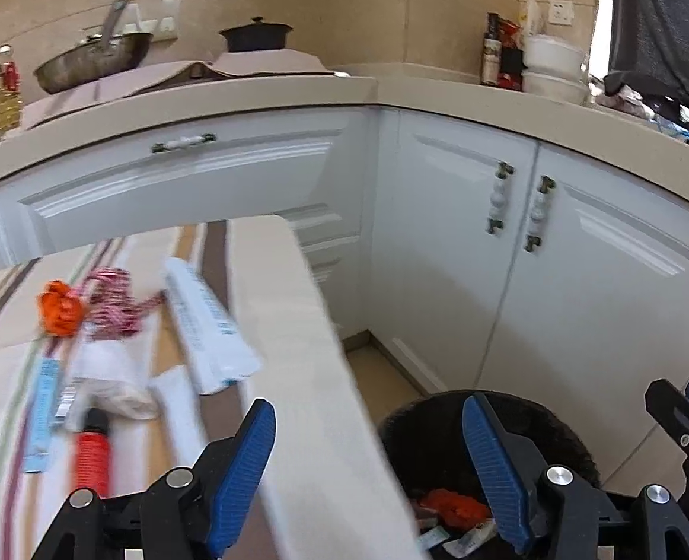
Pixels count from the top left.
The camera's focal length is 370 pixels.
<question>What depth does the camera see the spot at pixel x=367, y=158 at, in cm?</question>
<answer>79.3 centimetres</answer>
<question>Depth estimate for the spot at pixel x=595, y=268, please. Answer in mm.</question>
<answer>415 millimetres</answer>
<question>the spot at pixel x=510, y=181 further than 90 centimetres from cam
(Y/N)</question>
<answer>N</answer>
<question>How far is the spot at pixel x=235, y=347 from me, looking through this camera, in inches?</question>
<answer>8.8 inches</answer>
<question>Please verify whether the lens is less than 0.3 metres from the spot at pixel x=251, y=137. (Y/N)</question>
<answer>N</answer>
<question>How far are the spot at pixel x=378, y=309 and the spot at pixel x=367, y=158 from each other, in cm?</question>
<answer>40.5 centimetres</answer>
